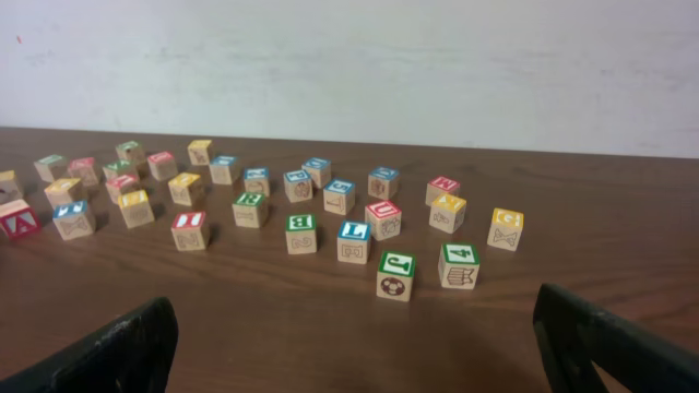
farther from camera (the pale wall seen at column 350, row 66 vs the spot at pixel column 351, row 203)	The pale wall seen at column 350, row 66.
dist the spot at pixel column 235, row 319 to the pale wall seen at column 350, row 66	42.1 cm.
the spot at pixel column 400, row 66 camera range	55.5 cm.
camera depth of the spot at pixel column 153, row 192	48.5 cm.
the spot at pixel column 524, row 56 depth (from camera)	52.3 cm.
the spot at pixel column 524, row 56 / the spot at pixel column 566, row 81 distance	7.7 cm.
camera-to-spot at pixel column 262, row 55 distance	57.7 cm.
